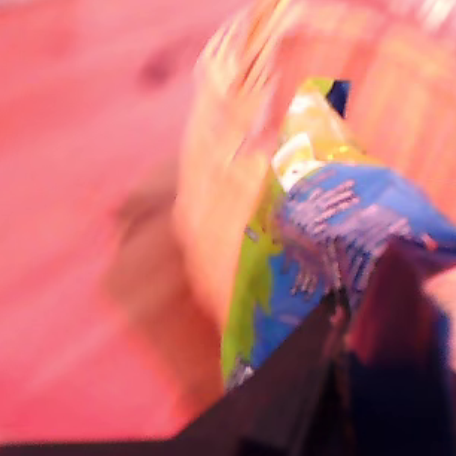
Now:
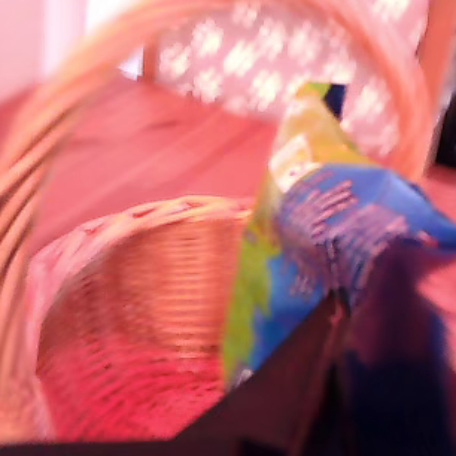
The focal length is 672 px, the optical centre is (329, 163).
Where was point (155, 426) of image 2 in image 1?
hidden
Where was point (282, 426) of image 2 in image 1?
on the gripper
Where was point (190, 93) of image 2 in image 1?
out of view
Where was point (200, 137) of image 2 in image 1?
out of view
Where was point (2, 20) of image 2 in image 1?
out of view
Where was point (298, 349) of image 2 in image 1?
on the gripper
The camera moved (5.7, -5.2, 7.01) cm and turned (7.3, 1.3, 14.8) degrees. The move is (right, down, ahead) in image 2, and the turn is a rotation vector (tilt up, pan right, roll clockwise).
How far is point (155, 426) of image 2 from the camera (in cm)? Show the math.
In image 1: hidden, so can't triangulate
Estimated depth: about 35.2 cm
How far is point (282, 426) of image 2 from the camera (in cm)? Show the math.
In image 1: it moves with the camera, so can't triangulate
Estimated depth: about 8.2 cm
